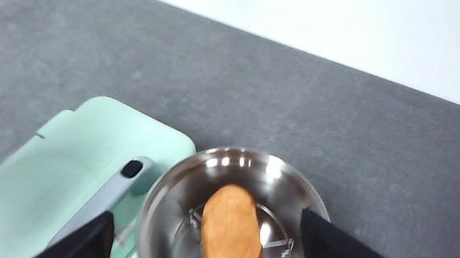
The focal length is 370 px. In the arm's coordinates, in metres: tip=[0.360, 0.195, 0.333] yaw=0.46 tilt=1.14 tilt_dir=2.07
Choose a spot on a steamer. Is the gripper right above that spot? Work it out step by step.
Steamer: at (232, 243)
Spot straight below the gripper: below the picture
Offset right in the picture ≈ 0.008 m
Offset up in the picture ≈ 0.072 m
Picture right, in the arm's axes = (cos(yaw), sin(yaw)) = (cos(0.46), sin(0.46)) = (0.896, 0.444)
Picture up, in the arm's axes = (-sin(yaw), cos(yaw)) = (-0.444, 0.896)
Move = offset right · picture right + offset up · picture up = 0.008 · (0.896, 0.444) + 0.072 · (-0.444, 0.896) = (-0.025, 0.068) m
Target = tip + move = (0.360, 0.195) + (-0.025, 0.068) = (0.335, 0.263) m
Length of the move = √((-0.025)² + 0.068²) = 0.072 m
Lined up (within 0.02 m)? 0.072 ≥ 0.02, so no
